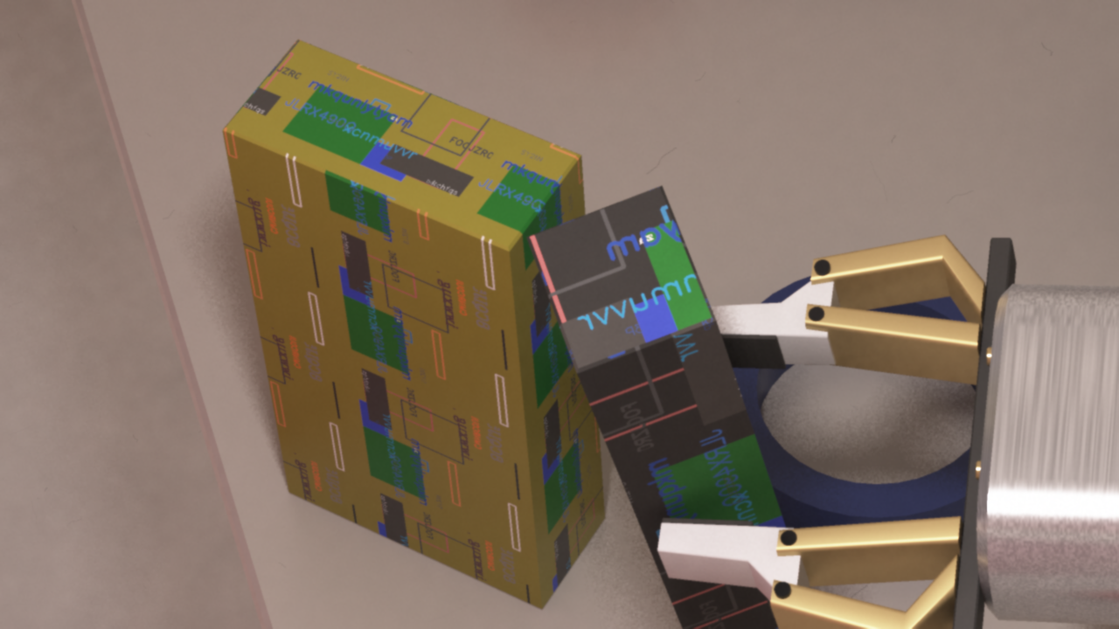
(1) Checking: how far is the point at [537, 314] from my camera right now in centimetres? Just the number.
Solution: 102.2
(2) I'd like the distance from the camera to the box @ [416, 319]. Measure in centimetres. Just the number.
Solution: 103.7
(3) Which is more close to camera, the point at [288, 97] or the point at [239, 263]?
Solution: point at [288, 97]
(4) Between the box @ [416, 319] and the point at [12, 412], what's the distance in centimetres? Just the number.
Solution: 125.2
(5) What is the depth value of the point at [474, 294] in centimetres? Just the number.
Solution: 101.1
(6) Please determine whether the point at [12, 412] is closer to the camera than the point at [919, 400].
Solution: No.
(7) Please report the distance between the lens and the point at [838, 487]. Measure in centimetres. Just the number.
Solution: 112.0
